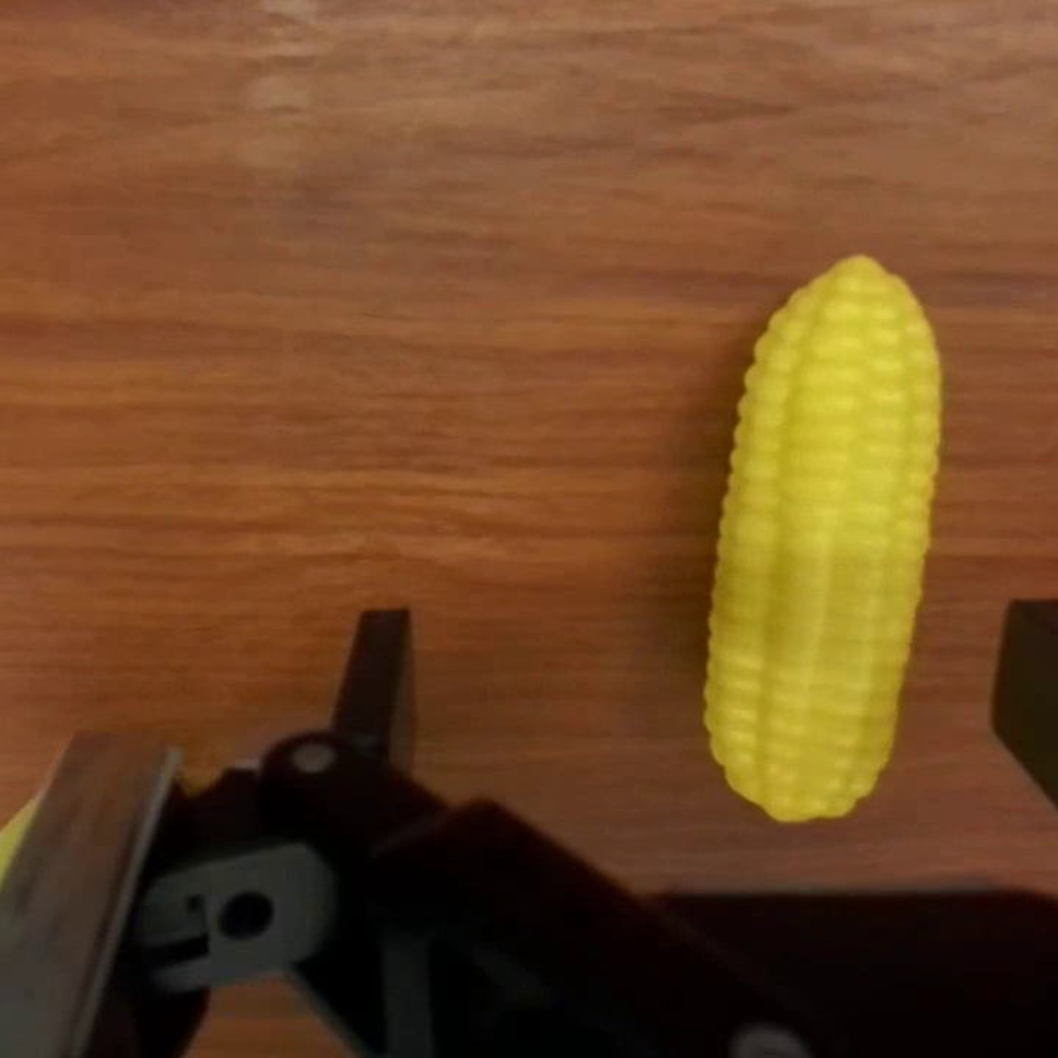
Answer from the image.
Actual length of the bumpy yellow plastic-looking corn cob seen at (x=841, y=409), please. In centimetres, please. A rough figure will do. 9 centimetres
